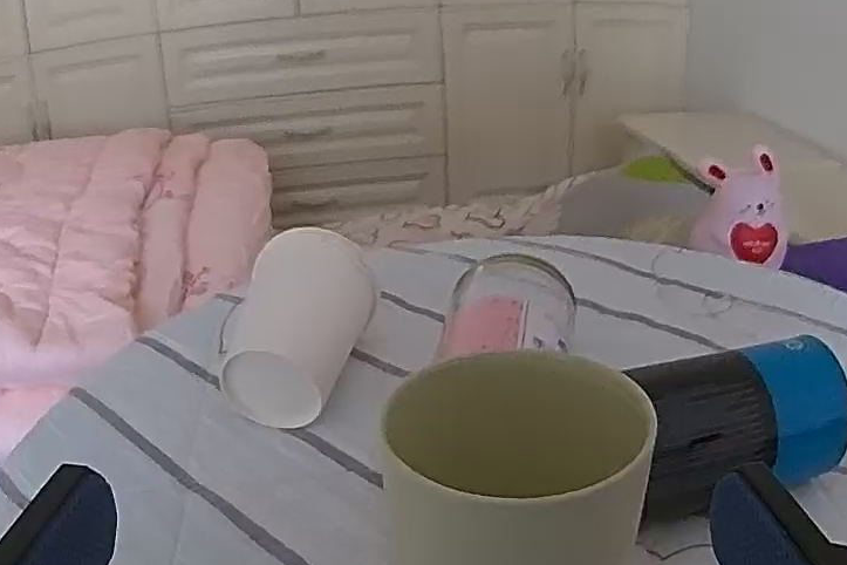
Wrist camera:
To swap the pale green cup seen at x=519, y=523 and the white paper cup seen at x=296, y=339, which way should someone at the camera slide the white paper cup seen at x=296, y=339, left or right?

right

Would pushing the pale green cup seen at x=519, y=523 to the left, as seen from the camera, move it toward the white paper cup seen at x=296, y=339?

yes

